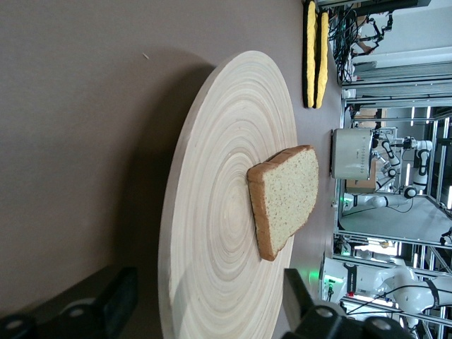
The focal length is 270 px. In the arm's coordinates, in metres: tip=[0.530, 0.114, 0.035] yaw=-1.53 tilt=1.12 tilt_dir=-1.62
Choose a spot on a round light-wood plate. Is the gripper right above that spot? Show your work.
Round light-wood plate: at (220, 292)
Where the gripper would land: (183, 269)
Gap right in the image ≈ 0.063 m
Gap up in the image ≈ -0.057 m
Image right, in the arm's axes = (cos(yaw), sin(yaw)) = (cos(-1.53), sin(-1.53)) = (0.041, -0.999)
Image up, in the arm's axes = (-sin(yaw), cos(yaw)) = (0.999, 0.041)
Move = gap right × image right + gap up × image up = 0.063 × (0.041, -0.999) + (-0.057) × (0.999, 0.041) = (-0.054, -0.065) m
Target = tip + move = (0.530, 0.114) + (-0.054, -0.065) = (0.476, 0.049) m
Length of the move = √((-0.054)² + (-0.065)²) = 0.085 m
Lined up (within 0.02 m)? 0.085 ≥ 0.02, so no
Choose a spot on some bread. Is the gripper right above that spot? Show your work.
Bread: at (283, 183)
Where the gripper would land: (183, 269)
Gap right in the image ≈ 0.184 m
Gap up in the image ≈ 0.019 m
Image right, in the arm's axes = (cos(yaw), sin(yaw)) = (cos(-1.53), sin(-1.53)) = (0.041, -0.999)
Image up, in the arm's axes = (-sin(yaw), cos(yaw)) = (0.999, 0.041)
Move = gap right × image right + gap up × image up = 0.184 × (0.041, -0.999) + 0.019 × (0.999, 0.041) = (0.027, -0.183) m
Target = tip + move = (0.530, 0.114) + (0.027, -0.183) = (0.557, -0.069) m
Length of the move = √(0.027² + (-0.183)²) = 0.185 m
Lined up (within 0.02 m)? 0.185 ≥ 0.02, so no
